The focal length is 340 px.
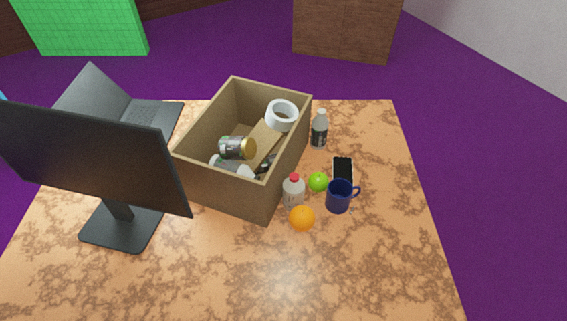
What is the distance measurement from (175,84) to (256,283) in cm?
195.8

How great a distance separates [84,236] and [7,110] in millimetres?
437

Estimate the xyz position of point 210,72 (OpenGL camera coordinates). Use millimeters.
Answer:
(-561, 679, -2609)

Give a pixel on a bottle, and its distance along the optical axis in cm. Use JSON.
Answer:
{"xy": [293, 191], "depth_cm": 99.9}

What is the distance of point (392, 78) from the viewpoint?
2570mm

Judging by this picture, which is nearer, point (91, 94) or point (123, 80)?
point (91, 94)

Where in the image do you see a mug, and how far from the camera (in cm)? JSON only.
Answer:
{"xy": [339, 191], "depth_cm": 110.3}

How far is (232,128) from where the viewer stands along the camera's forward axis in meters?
1.299

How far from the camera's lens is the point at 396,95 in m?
2.432

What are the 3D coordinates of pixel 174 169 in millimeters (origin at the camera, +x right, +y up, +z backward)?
(-239, -20, -744)

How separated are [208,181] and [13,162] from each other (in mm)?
518

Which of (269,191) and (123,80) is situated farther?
(123,80)

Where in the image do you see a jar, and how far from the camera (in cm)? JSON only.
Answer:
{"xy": [237, 148], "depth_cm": 98.8}

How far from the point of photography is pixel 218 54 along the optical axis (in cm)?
277.5

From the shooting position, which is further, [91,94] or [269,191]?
[91,94]

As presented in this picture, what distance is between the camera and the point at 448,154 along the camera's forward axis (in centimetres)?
206.5

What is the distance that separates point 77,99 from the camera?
1.205m

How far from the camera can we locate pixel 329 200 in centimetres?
103.7

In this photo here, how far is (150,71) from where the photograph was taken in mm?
2616

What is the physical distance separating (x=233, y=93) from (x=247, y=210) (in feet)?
1.484
